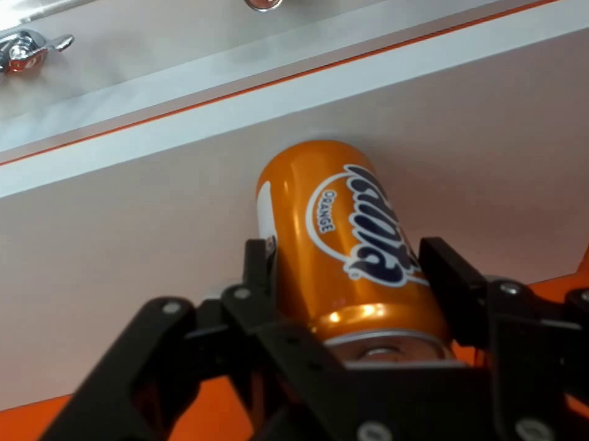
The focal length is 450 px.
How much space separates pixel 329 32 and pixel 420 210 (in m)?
0.477

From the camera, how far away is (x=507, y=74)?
19.8 centimetres

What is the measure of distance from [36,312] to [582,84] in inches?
12.23

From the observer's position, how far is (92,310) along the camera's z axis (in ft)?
0.884

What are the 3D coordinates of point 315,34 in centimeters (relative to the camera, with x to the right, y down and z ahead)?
(3.0, -27.2, 65.6)

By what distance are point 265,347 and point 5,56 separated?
69.4 cm

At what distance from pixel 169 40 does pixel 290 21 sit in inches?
7.14

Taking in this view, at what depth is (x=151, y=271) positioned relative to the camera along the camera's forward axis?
251 mm

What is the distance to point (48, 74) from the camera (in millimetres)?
657

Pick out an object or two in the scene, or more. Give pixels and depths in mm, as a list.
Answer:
- can [332,201]: 161 mm
- shelf [79,262]: 237 mm

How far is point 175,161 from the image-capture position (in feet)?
0.659

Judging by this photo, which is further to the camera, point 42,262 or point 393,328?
point 42,262

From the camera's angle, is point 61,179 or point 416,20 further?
point 416,20

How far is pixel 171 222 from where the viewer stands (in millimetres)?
227

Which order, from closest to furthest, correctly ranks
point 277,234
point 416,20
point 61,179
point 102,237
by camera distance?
point 277,234 → point 61,179 → point 102,237 → point 416,20

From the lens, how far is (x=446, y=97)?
20.2 centimetres

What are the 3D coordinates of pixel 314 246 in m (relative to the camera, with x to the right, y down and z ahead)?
(0.007, 0.008, 0.150)

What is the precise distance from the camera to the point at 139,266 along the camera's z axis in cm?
24.7
